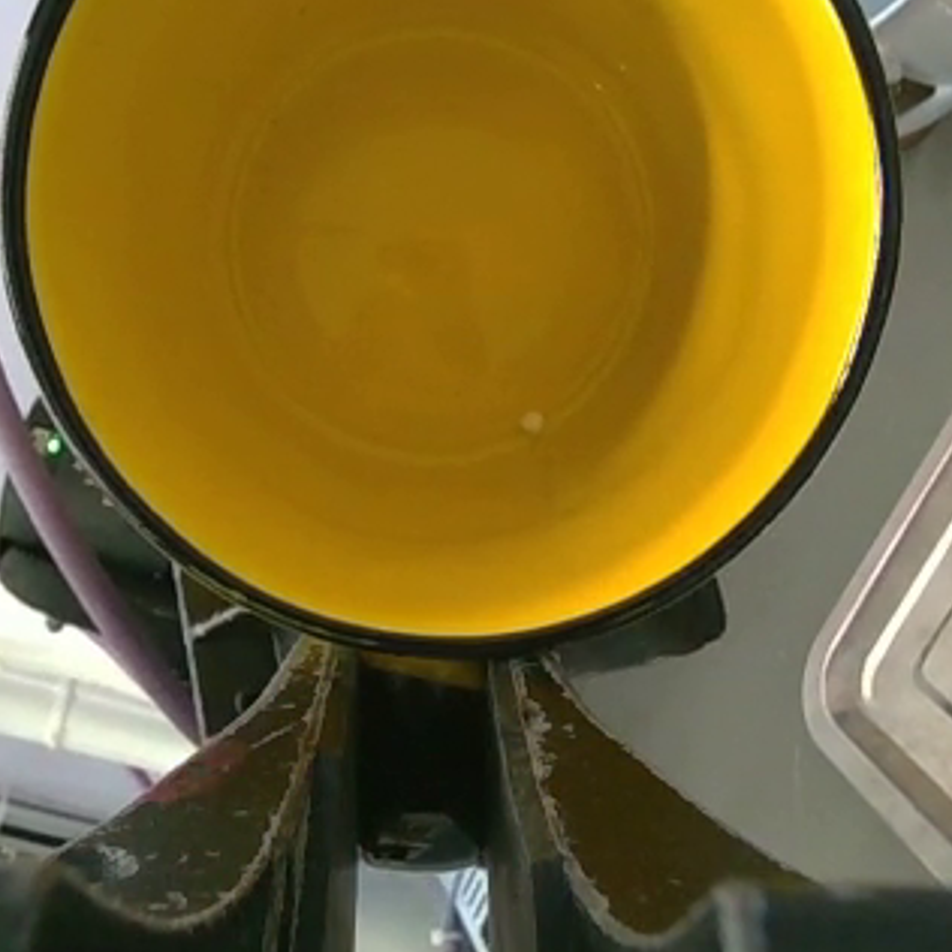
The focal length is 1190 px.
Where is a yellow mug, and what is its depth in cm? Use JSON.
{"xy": [453, 155], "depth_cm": 14.3}
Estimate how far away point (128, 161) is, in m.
0.120
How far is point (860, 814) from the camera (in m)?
0.442
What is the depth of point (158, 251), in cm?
12.7
